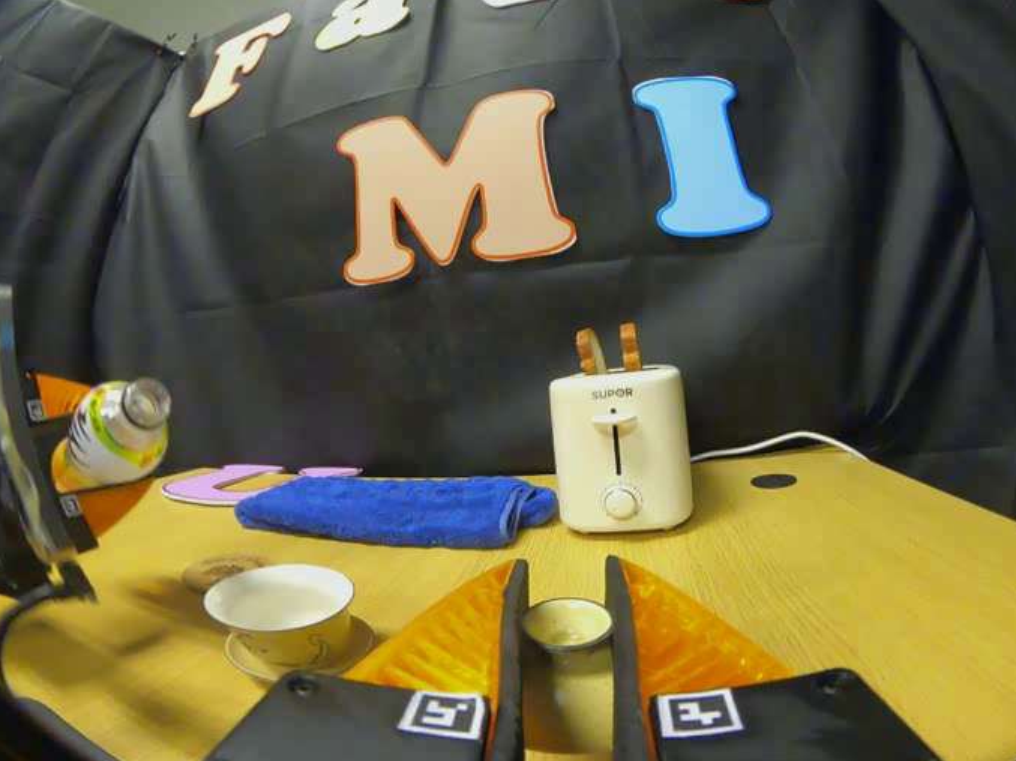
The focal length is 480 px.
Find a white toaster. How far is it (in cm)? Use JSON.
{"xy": [620, 436], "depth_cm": 42.7}
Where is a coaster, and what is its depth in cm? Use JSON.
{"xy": [366, 634], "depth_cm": 22.6}
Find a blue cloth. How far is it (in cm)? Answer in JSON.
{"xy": [467, 514], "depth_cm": 46.4}
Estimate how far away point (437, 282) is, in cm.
76.1
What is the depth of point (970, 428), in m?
0.57
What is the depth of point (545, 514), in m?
0.50
